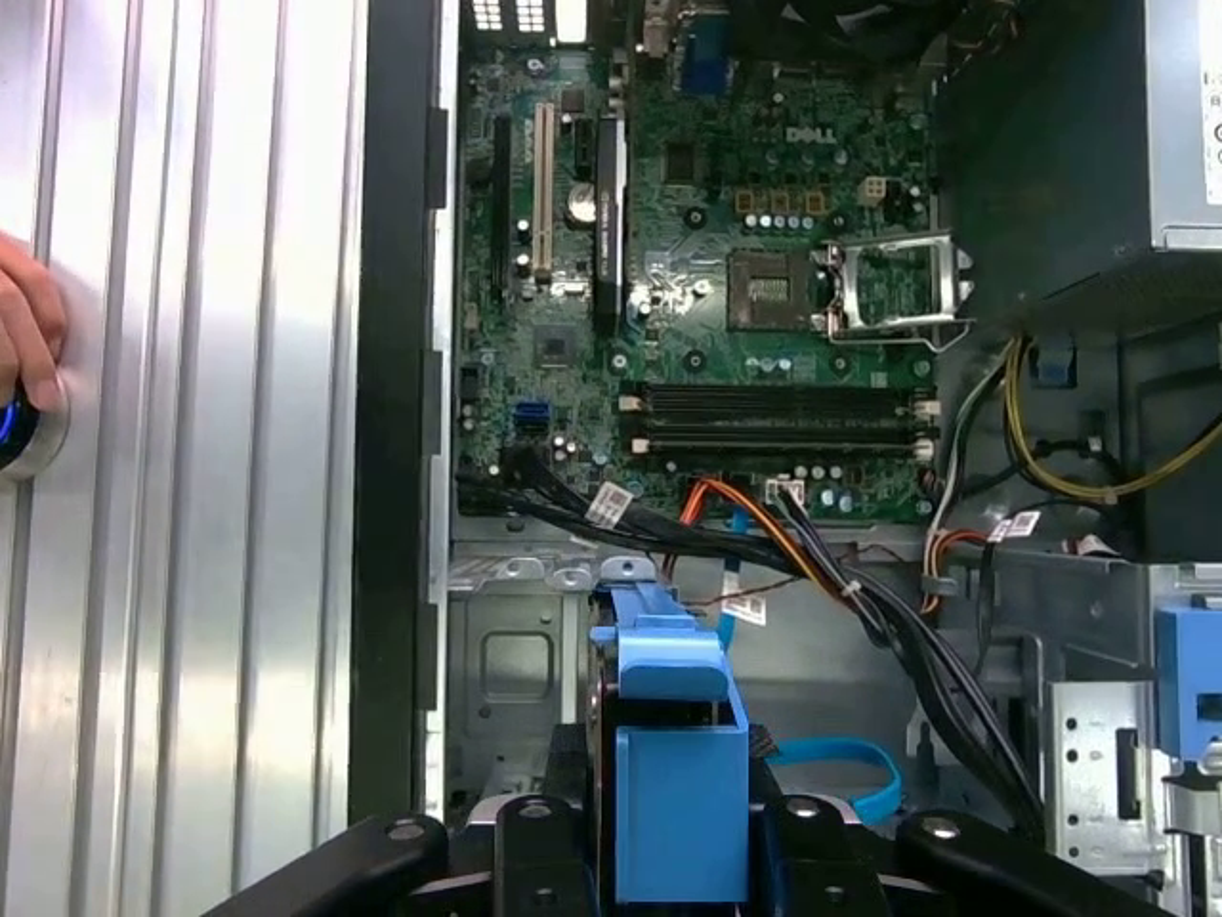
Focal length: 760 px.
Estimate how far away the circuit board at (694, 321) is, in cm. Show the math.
Actual size ≈ 20.5 cm
Endpoints: (690, 479), (702, 93)
Apparent size = √((702 − 690)² + (479 − 93)²) = 386 px
Depth = focal length × actual size / apparent size = 760 × 20.5 / 386 = 40.4 cm
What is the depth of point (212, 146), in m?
0.410
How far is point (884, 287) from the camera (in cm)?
39.5
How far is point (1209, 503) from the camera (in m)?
0.342
